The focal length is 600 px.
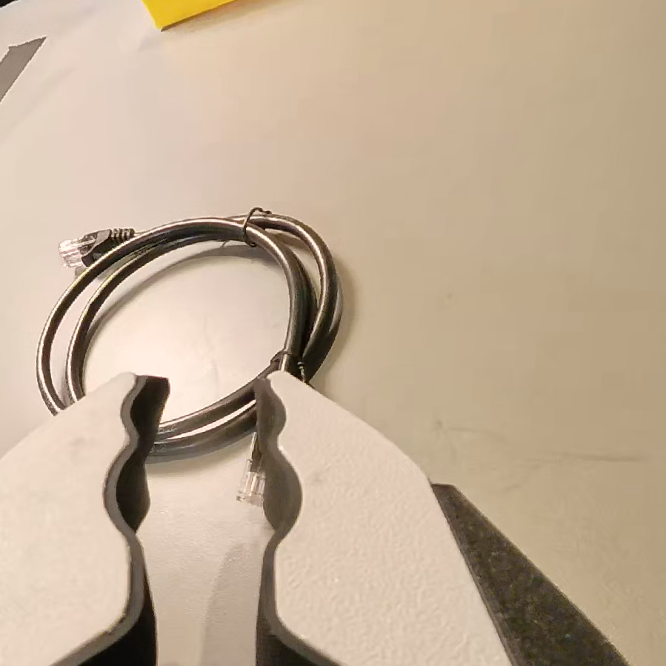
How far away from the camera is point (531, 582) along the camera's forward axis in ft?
0.264

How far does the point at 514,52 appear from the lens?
30.3 centimetres

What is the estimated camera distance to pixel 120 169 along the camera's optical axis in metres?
0.344

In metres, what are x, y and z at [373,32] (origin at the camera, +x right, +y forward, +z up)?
(0.012, 0.354, 0.152)

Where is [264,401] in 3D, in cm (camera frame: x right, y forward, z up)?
(-1.6, 12.1, -1.5)

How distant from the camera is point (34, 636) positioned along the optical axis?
59 mm

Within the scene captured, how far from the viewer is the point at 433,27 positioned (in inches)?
13.30

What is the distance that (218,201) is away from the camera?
0.296 metres

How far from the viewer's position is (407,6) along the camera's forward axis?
36.1cm

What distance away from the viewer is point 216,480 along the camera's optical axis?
0.625ft

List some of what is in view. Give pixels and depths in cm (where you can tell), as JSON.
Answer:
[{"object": "grey table", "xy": [574, 255], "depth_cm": 21.9}, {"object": "coiled black ethernet cord", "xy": [327, 285]}]
